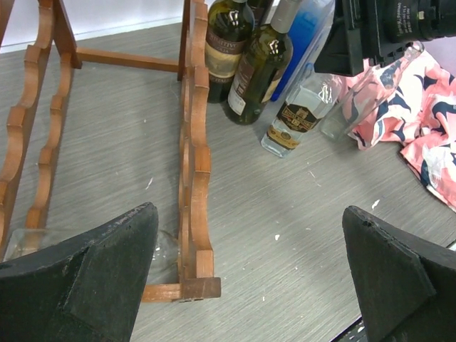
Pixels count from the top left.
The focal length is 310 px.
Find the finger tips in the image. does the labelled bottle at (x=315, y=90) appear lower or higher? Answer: higher
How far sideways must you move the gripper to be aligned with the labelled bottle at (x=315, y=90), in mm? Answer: right: 93 millimetres
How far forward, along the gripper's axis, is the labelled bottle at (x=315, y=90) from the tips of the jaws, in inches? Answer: 11.8 inches
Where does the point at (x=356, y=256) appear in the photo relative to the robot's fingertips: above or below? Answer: below
